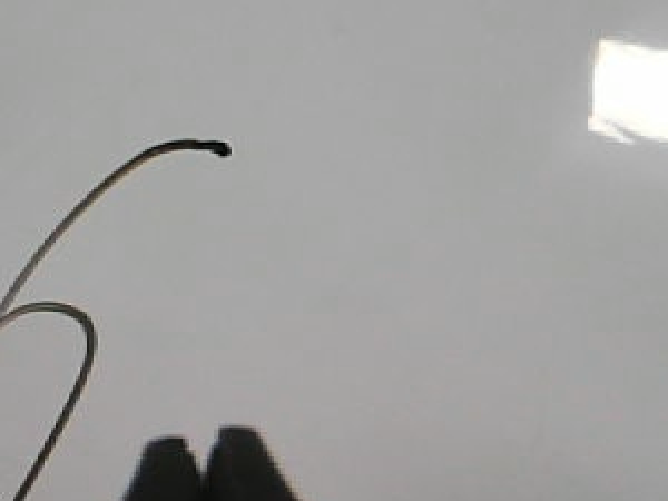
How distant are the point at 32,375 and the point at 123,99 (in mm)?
87

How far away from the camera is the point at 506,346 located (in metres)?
0.264

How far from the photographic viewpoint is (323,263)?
284 mm

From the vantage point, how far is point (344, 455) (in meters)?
0.266

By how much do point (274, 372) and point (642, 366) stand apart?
86 mm

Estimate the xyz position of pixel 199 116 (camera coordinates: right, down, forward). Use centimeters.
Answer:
(-3.9, -3.9, 31.2)

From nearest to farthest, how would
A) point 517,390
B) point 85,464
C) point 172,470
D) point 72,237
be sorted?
point 172,470, point 517,390, point 85,464, point 72,237

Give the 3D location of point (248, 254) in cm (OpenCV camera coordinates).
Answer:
(-2.3, 0.1, 29.2)

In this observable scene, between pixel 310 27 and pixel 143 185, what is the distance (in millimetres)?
66

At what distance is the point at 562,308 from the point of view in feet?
0.864

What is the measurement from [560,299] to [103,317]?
0.396ft

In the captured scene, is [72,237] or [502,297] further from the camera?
[72,237]

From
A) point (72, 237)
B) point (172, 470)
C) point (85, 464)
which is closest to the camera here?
point (172, 470)

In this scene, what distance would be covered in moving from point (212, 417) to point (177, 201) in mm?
64

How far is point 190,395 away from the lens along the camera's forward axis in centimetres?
28.2

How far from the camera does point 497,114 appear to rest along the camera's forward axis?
28.5 centimetres

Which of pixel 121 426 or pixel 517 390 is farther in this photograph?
pixel 121 426

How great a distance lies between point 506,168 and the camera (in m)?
0.279

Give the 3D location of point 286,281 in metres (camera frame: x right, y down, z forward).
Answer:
(-0.013, 0.008, 0.286)

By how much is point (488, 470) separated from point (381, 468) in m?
0.025

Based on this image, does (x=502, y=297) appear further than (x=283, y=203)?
No

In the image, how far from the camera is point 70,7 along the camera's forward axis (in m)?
0.341

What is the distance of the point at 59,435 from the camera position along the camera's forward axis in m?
0.289
